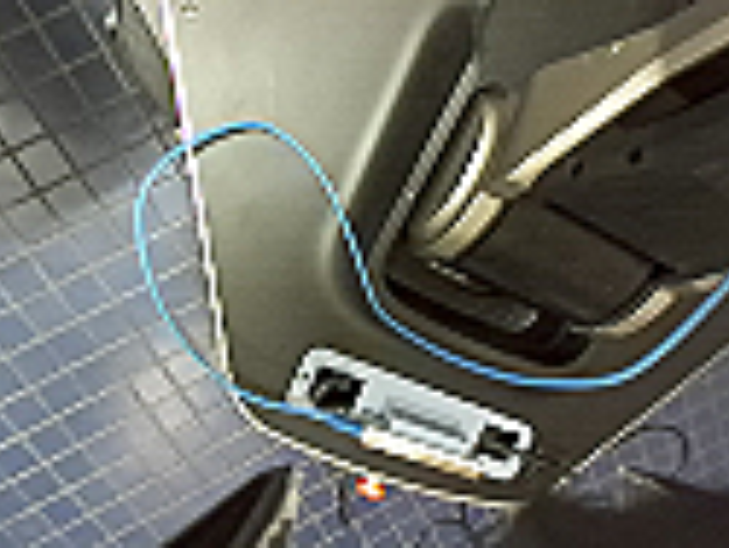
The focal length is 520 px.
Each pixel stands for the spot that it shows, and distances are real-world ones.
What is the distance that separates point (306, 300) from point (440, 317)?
107 mm

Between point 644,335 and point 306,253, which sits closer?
point 306,253

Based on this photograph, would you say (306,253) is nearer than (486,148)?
No

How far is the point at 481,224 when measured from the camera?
1.070 ft

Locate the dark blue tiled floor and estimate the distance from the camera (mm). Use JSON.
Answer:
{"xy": [14, 335], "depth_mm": 676}

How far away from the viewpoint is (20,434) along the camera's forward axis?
710 millimetres

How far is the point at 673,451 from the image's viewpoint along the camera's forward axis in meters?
1.010

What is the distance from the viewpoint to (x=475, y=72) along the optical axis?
1.189 feet

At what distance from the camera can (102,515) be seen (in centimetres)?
76.8

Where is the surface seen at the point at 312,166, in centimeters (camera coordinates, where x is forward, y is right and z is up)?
(37.4, -3.7, 7.6)

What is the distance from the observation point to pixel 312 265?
390 millimetres

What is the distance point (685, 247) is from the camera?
311mm

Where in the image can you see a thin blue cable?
[253, 125]

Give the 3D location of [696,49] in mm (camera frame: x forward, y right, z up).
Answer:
(223, 141, 95)

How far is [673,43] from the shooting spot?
0.759 ft

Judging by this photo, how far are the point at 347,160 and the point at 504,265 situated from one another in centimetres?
13.4

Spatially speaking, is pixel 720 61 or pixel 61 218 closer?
pixel 720 61

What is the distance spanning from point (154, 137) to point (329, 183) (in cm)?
37.1

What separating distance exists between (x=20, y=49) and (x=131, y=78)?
11.9cm
